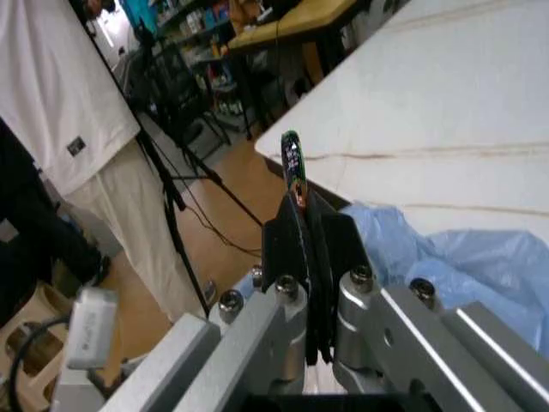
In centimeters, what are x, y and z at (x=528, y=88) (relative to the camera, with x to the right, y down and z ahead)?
(32.1, -11.3, 34.0)

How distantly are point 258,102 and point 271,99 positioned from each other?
0.500ft

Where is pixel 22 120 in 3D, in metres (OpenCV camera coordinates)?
(-0.755, -0.202, 0.832)

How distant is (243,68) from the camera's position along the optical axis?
197.4cm

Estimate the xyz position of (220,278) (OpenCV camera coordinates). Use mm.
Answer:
(-310, 315, 1680)

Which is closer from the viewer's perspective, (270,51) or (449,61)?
(449,61)

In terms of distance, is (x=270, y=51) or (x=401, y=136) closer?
(x=401, y=136)

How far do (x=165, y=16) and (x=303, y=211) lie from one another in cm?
391.3

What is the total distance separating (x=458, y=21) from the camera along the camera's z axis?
0.53 metres

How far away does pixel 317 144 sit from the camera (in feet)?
1.61

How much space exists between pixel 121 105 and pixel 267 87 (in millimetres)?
1422

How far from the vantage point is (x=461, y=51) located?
462 millimetres

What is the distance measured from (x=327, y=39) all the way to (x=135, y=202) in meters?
0.93

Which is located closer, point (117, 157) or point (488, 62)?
point (488, 62)

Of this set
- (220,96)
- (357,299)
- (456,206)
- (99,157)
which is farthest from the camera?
(220,96)

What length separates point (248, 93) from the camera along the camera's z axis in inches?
81.54

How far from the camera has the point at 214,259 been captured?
181.8cm

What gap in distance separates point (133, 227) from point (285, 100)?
143.2 cm

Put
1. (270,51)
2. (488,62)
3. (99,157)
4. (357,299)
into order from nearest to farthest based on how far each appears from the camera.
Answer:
(357,299) → (488,62) → (99,157) → (270,51)

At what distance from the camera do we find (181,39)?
3.24 metres

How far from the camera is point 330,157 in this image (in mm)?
449

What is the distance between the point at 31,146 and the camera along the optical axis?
0.85 meters

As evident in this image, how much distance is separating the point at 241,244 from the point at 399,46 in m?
1.37
